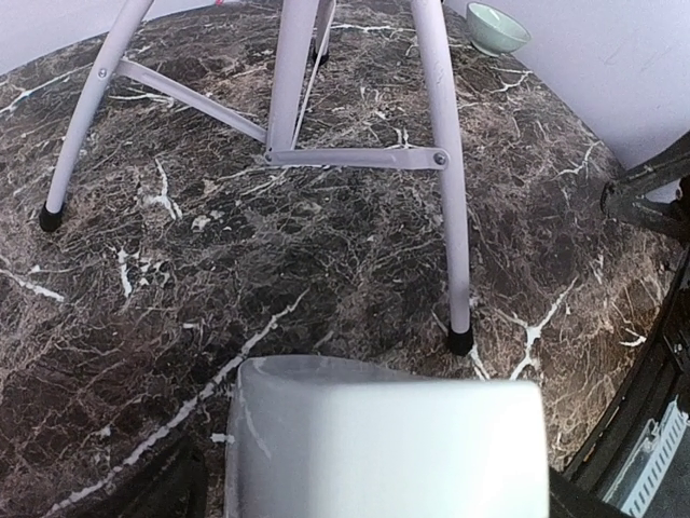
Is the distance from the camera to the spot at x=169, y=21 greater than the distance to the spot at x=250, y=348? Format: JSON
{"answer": true}

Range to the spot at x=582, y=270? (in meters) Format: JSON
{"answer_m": 0.335}

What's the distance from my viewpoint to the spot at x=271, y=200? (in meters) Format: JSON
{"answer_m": 0.296}

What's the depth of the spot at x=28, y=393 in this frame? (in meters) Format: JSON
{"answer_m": 0.183}

